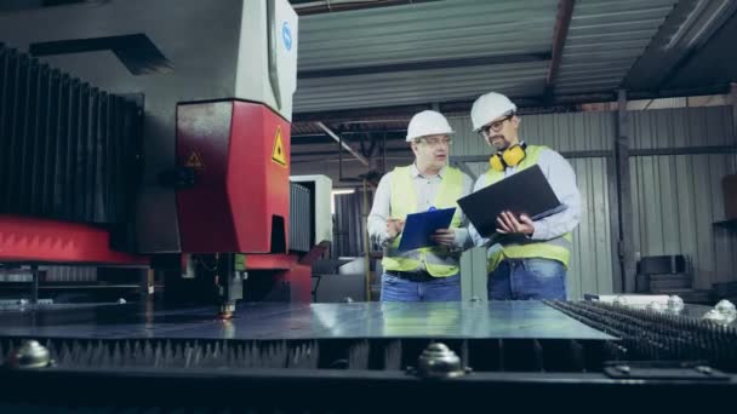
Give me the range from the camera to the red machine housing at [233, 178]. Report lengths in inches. About 113.3in from the camera.
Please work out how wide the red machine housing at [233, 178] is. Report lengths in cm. I'd say 39.3cm.
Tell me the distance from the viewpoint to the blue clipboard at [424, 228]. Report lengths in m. The depth is 4.614m.
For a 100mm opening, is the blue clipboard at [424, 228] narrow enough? no
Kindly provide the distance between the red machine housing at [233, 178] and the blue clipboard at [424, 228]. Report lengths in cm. Straight line: 191.3cm.
